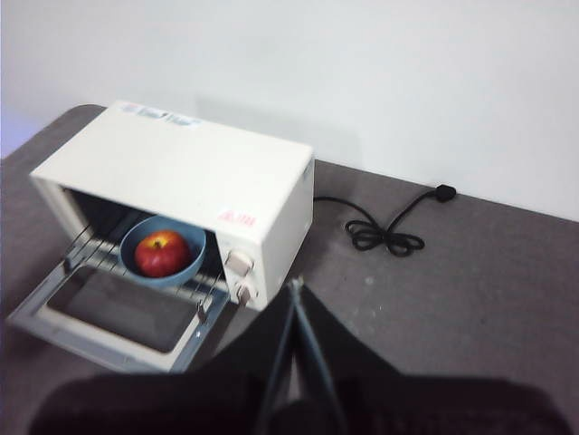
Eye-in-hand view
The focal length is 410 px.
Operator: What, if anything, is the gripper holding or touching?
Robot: The gripper does not appear to be holding or touching anything.
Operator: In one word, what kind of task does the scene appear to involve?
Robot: Cooking
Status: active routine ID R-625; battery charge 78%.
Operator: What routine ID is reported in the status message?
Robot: The reported routine ID is R-625.
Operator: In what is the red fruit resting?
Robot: In a blue bowl
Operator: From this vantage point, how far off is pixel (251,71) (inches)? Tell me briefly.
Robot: Its depth is about 31.7 inches.
